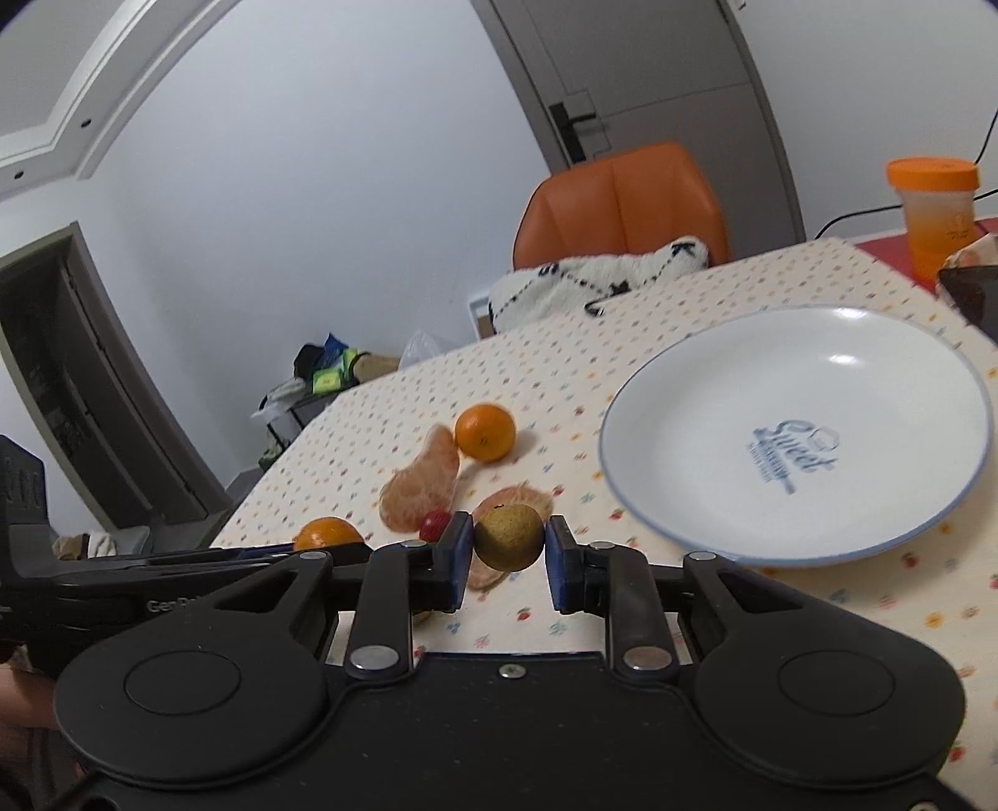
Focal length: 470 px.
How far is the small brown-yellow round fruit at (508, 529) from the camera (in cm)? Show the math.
Actual size ≈ 1.9 cm
Edge pixels: (508, 505), (508, 571)
Size in pixels = 571 − 505 = 66 px
Distance = focal length × actual size ÷ size in pixels = 470 × 1.9 ÷ 66 = 13.5 cm
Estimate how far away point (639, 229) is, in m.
0.90
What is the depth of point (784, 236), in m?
1.50
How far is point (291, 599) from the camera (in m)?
0.07
